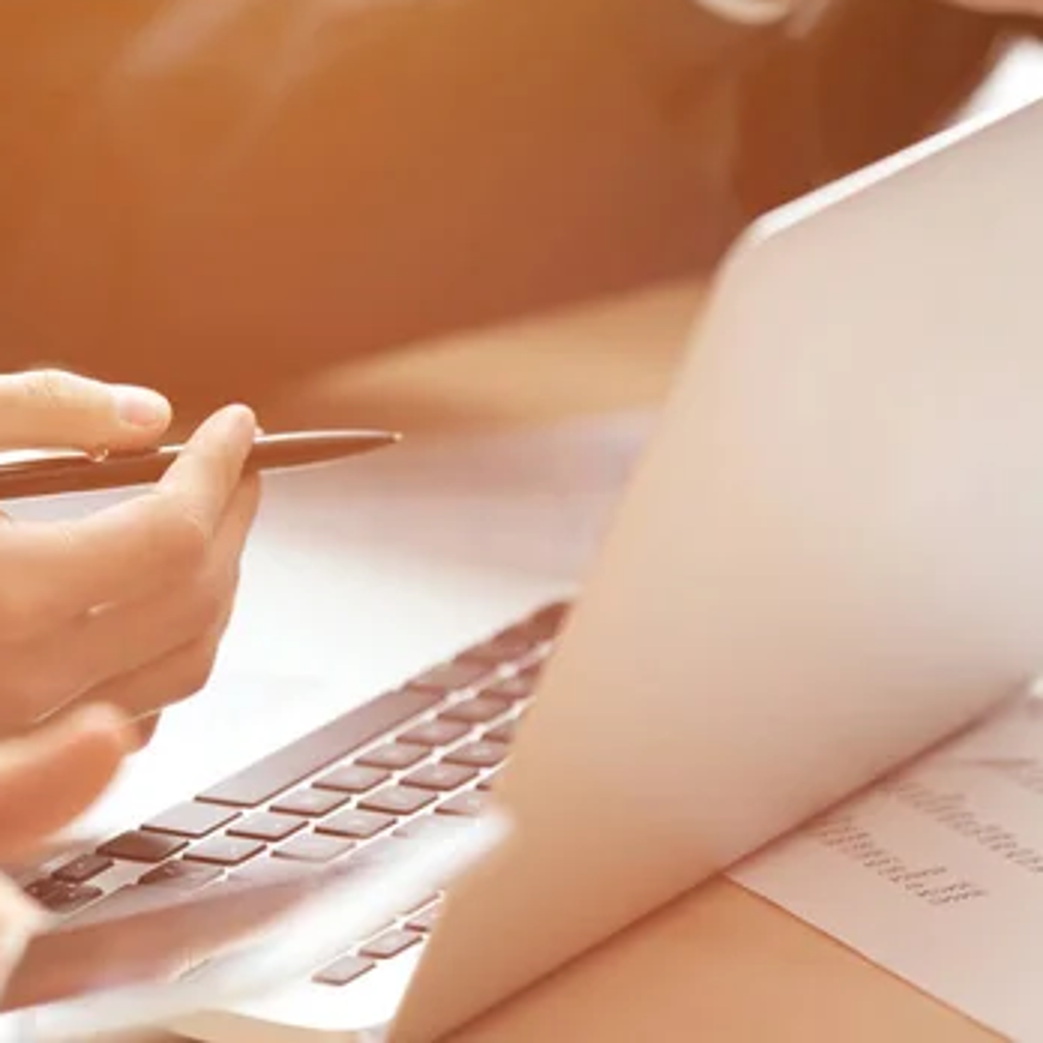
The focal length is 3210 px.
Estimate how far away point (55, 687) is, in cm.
92.2
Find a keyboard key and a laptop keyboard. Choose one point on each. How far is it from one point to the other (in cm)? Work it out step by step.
Keyboard key: at (319, 747), depth ≈ 95.2 cm
Laptop keyboard: at (337, 795), depth ≈ 92.0 cm
Gap in the image plane ≈ 1.1 cm
Depth gap = 95.2 - 92.0 = 3.2 cm
Total distance = √(gap in the image plane² + depth gap²) = √(1.1² + 3.2²) = 3.4 cm
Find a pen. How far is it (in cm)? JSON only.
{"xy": [121, 469], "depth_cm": 92.9}
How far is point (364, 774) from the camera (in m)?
0.93
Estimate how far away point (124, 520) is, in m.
0.92
